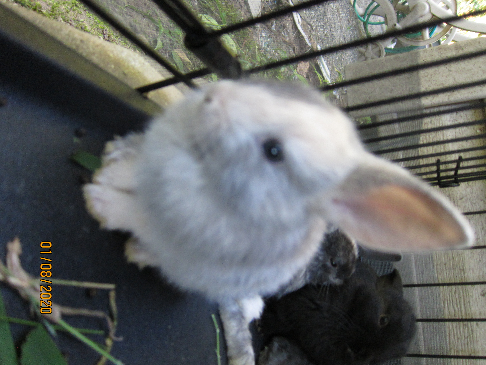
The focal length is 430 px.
Straight-line distance, the spot at pixel (335, 197) to the green leaf at (86, 160): 7 in.
The green leaf at (86, 160) is at a depth of 12 in.
The real-world distance between the spot at pixel (419, 241) and the spot at pixel (132, 212) is approximately 7 in.
From the viewpoint of this photo, the spot at pixel (424, 244) is 10 in away.
